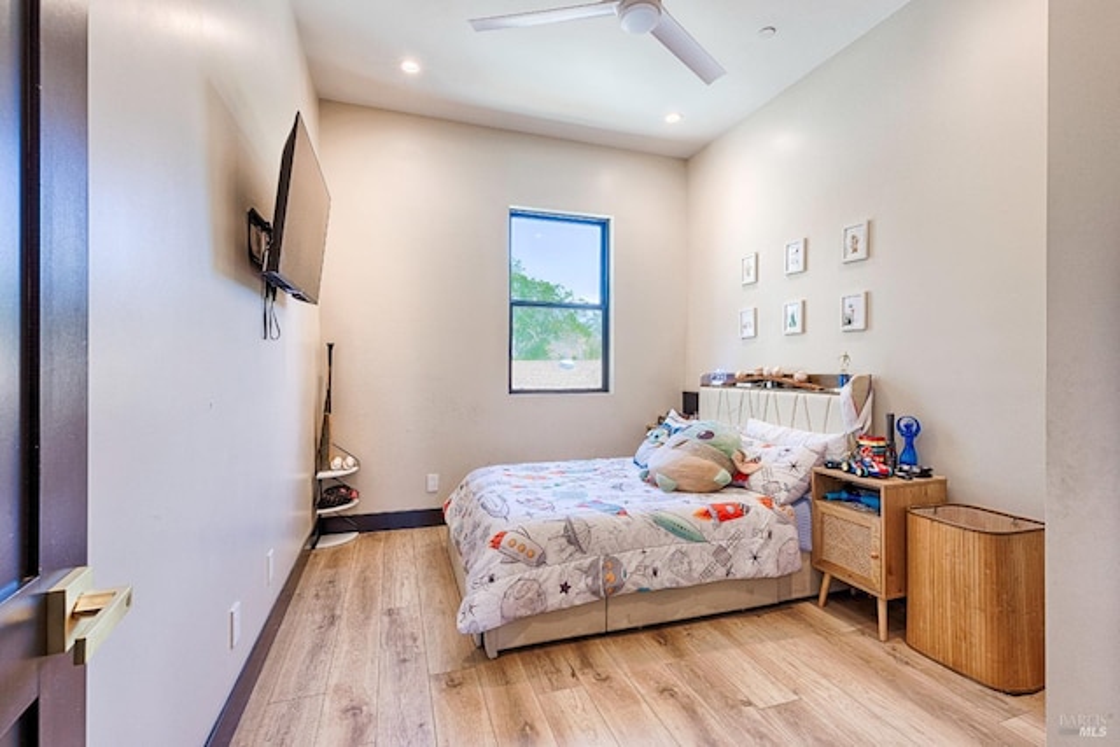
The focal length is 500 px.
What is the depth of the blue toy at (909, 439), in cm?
246.1
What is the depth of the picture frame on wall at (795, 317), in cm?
326.4
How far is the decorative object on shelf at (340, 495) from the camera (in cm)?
350.6
